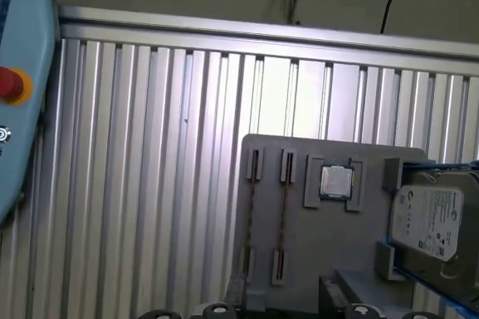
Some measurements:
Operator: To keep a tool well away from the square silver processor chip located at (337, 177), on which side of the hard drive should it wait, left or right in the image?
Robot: Right.
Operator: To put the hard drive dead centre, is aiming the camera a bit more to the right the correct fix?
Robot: Yes.
